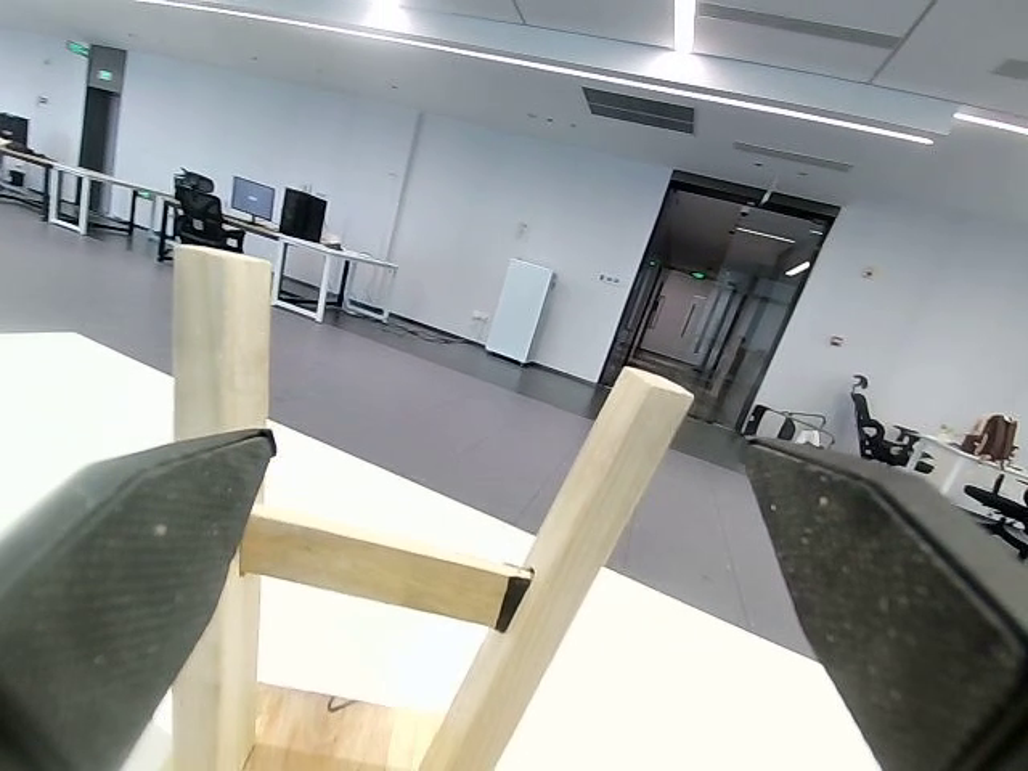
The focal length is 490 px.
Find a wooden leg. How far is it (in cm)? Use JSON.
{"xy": [636, 424], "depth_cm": 17.6}
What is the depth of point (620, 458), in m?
0.179
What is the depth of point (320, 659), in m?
0.295
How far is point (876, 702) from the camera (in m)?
0.062
